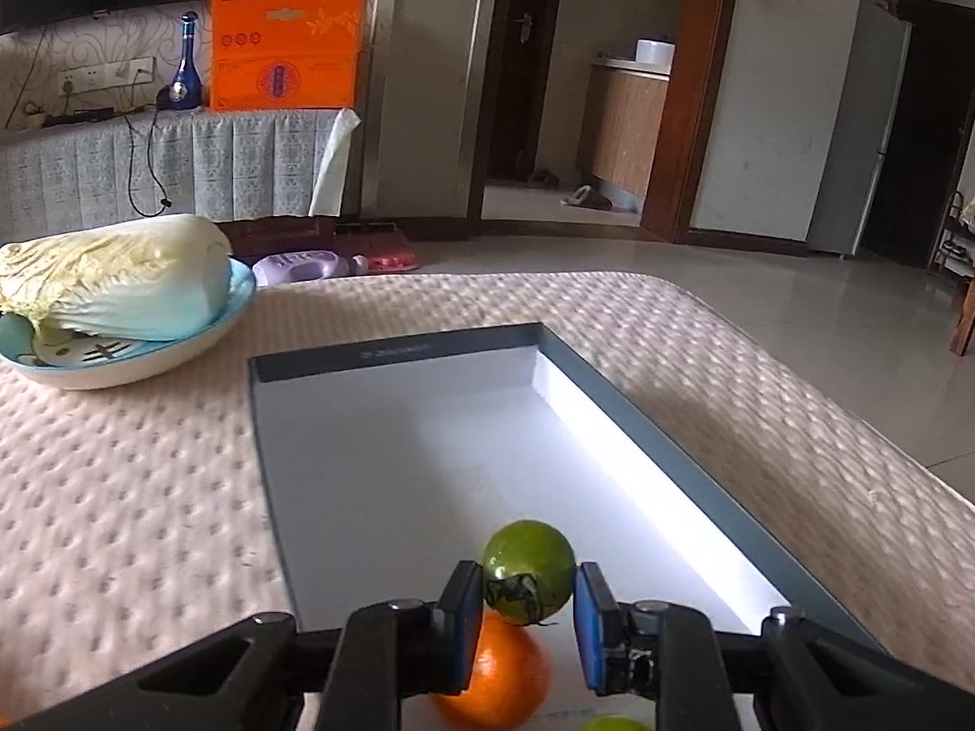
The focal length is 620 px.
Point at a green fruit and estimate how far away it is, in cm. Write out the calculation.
Location: (528, 562)
Edge pixels: (525, 520), (534, 622)
Apparent span = √((534 − 525)² + (622 − 520)²) = 102 px
Physical span ≈ 2.6 cm
Depth = focal length × physical span / apparent span = 620 × 2.6 / 102 = 15.8 cm
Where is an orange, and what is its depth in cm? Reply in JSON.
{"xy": [505, 691], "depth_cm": 16.8}
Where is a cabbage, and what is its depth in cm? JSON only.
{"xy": [149, 280], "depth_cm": 32.1}
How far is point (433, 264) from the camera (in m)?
1.961
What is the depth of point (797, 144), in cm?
250.8
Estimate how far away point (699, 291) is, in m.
2.153
